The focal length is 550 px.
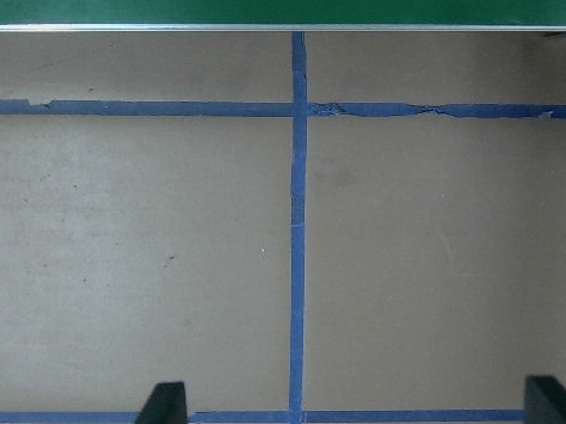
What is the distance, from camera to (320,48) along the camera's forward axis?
0.38m

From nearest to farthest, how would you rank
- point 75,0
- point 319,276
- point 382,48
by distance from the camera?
point 75,0 < point 382,48 < point 319,276

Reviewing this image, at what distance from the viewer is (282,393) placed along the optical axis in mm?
439

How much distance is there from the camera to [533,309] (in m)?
0.42

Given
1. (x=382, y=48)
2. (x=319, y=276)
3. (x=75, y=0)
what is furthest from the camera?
(x=319, y=276)

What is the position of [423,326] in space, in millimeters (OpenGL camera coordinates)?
(108, -88, -424)

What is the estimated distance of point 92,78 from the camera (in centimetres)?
38.9

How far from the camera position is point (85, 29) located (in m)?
0.32

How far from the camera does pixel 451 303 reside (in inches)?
16.50

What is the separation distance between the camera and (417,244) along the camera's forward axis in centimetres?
41.0

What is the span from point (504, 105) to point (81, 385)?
0.38 m

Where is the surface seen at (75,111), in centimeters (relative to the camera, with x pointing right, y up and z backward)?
(-14.6, 7.1, -39.5)

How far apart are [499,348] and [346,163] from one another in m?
0.19

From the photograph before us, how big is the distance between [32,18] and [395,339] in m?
0.33

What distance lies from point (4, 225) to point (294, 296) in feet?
0.72

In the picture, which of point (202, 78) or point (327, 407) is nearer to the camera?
point (202, 78)

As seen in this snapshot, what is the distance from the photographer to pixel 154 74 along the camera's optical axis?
38.8cm

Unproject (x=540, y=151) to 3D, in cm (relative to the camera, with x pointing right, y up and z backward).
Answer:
(18.8, 4.4, -39.2)

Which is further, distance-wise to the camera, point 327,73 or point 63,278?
point 63,278

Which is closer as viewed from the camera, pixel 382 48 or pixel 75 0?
pixel 75 0

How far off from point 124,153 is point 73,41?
0.275 feet

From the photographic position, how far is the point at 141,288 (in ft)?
1.39

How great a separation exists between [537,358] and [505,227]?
4.37 inches
